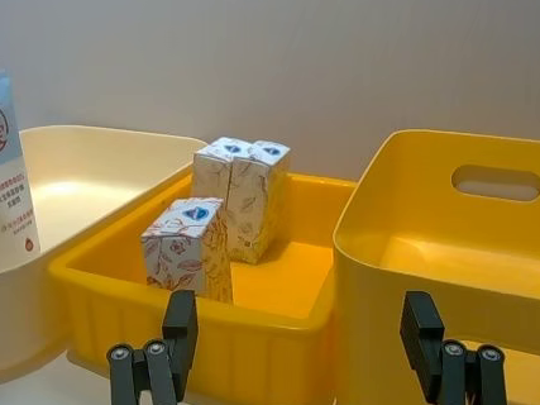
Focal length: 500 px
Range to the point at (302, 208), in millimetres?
Approximately 489 millimetres
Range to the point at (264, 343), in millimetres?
Approximately 268 millimetres
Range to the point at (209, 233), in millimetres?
Approximately 299 millimetres
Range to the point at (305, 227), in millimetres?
Approximately 495 millimetres
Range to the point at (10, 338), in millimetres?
Approximately 308 millimetres
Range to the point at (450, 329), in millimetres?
Approximately 220 millimetres
